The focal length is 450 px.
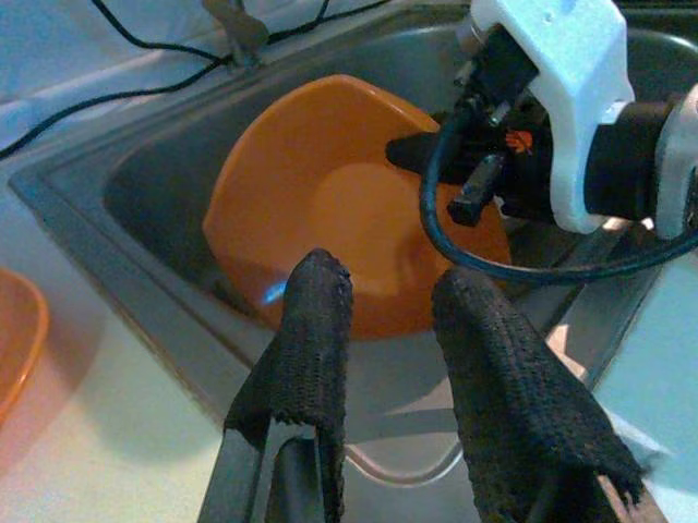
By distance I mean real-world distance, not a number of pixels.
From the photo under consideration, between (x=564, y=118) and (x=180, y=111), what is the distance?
0.358 meters

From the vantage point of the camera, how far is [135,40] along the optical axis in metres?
0.423

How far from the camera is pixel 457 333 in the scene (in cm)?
8.5

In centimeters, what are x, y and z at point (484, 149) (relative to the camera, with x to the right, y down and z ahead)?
(6.1, -5.4, 20.3)

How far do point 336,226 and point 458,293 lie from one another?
0.768 ft

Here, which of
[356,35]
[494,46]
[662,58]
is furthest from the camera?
[356,35]

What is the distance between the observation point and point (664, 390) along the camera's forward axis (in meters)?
0.154

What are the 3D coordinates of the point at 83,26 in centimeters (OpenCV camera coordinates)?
(-24.7, -22.0, 39.7)

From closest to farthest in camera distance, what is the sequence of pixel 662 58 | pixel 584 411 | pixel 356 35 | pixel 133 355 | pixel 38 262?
pixel 584 411, pixel 133 355, pixel 38 262, pixel 662 58, pixel 356 35

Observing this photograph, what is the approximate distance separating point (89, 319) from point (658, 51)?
1.647 feet

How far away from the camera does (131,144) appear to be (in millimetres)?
373

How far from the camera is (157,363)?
19.0 cm

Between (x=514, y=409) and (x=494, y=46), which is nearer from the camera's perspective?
(x=514, y=409)

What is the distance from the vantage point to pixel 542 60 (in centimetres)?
15.2

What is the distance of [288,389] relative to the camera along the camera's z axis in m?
0.063

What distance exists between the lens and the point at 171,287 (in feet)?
0.736

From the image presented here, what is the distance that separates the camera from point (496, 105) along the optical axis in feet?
0.538

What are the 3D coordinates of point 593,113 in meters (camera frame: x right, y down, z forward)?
(0.090, -0.057, 0.163)

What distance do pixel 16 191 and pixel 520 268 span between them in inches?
14.45

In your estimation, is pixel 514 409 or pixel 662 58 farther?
pixel 662 58

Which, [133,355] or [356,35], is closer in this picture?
[133,355]

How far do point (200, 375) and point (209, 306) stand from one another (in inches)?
1.59
